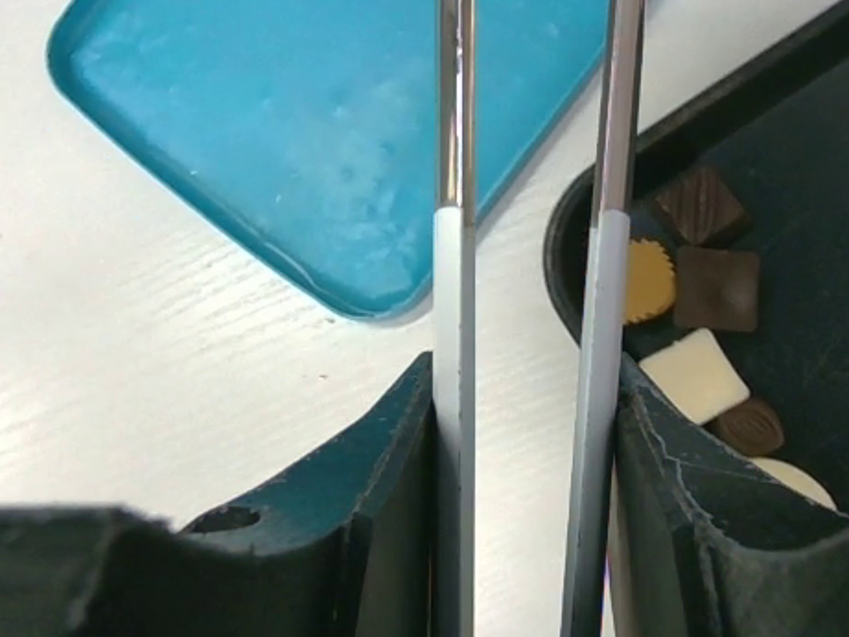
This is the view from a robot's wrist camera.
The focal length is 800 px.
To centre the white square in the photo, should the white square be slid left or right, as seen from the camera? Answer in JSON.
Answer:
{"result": "left"}
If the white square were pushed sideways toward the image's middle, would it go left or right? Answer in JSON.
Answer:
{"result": "left"}
